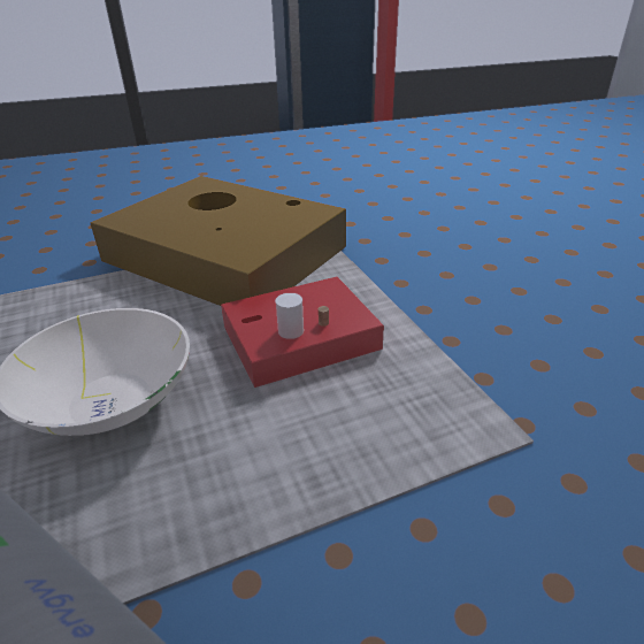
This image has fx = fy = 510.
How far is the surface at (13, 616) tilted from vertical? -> 66 deg
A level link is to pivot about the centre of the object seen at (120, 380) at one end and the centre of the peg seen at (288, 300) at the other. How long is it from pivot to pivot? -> 10 cm
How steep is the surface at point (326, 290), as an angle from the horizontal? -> 0 deg
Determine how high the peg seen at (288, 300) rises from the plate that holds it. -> 2 cm
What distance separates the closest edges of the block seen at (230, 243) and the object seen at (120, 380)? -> 5 cm
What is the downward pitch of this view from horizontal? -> 35 deg
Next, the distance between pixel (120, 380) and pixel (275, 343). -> 9 cm
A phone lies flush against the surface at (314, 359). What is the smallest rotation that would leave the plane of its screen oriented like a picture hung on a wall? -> 0 deg
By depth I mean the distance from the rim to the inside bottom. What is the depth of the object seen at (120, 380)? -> 3 cm
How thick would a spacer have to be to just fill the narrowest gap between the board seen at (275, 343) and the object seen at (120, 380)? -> 3 cm
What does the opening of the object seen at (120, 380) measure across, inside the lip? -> 9 cm
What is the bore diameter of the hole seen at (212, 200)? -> 4 cm
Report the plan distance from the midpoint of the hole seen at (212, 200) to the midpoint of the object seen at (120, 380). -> 19 cm
